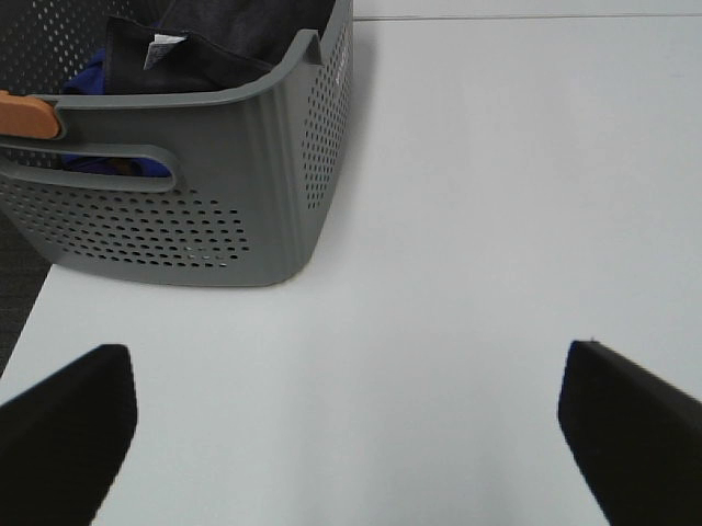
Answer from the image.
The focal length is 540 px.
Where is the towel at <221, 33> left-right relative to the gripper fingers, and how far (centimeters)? 10.9 centimeters left
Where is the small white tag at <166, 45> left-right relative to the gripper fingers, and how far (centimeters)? 13.8 centimeters left
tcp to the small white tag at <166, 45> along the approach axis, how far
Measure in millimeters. 354 millimeters
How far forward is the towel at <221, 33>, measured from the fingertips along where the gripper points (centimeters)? 42.5 centimeters
